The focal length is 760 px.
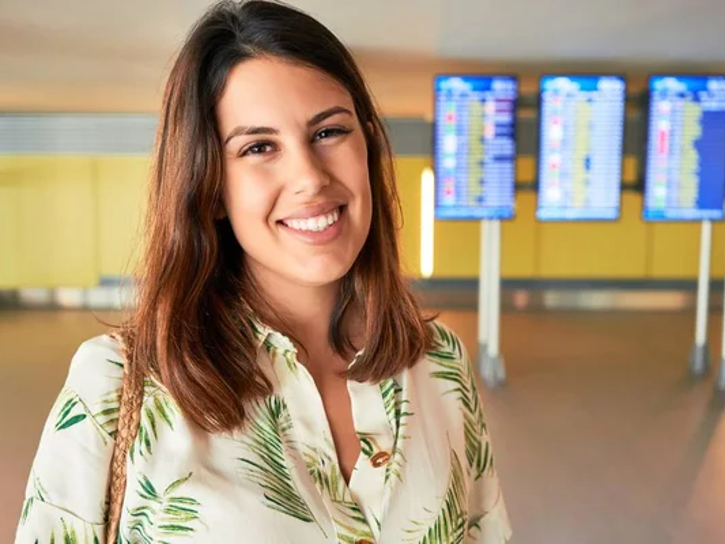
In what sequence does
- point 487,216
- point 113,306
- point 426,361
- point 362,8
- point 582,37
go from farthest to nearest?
1. point 113,306
2. point 487,216
3. point 582,37
4. point 362,8
5. point 426,361

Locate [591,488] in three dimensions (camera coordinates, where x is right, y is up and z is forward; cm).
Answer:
(111, -106, 369)

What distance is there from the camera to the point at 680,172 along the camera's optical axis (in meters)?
5.63

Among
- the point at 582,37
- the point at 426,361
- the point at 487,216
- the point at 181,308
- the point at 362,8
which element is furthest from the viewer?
the point at 487,216

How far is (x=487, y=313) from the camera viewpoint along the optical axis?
635 centimetres

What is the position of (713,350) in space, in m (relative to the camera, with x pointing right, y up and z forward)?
(3.18, -0.71, 6.85)

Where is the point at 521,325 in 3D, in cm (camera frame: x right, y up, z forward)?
(174, -59, 828)

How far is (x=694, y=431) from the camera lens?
451 centimetres

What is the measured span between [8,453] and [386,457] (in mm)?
3755

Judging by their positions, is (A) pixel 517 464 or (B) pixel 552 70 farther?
(B) pixel 552 70

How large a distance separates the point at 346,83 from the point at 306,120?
0.13 metres

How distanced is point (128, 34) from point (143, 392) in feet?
13.0

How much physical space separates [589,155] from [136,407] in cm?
509

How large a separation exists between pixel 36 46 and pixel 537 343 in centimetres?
494

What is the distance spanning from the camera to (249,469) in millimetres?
1086

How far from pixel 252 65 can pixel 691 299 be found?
959cm

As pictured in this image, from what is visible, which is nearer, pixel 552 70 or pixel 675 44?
pixel 675 44

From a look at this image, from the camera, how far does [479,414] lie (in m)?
1.40

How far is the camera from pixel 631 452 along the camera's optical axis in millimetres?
4210

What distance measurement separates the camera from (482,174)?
5564mm

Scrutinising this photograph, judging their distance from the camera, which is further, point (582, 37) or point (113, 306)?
point (113, 306)

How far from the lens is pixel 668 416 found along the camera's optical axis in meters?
4.83

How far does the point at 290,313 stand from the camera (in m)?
1.27
